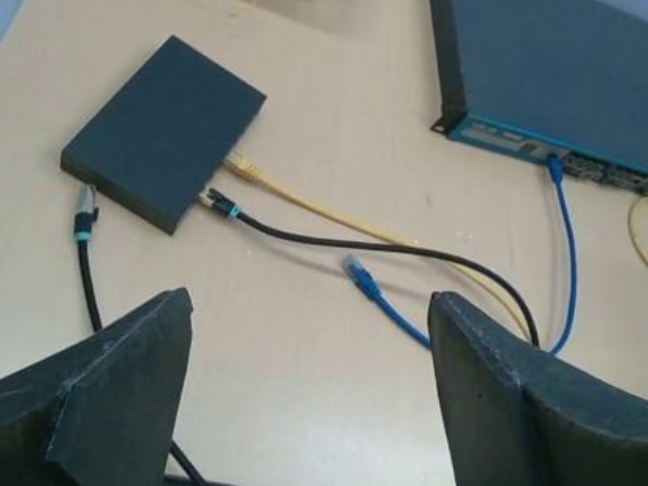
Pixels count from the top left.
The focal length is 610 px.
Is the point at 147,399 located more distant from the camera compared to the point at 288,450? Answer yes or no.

no

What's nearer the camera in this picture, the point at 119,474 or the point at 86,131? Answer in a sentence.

Comparing the point at 119,474 with the point at 86,131, the nearer to the camera is the point at 119,474.

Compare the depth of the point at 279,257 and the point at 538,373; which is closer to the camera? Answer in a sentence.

For the point at 279,257 versus the point at 538,373, closer to the camera is the point at 538,373.

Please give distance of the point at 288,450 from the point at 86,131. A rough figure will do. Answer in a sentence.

The distance of the point at 288,450 from the point at 86,131 is about 279 millimeters.

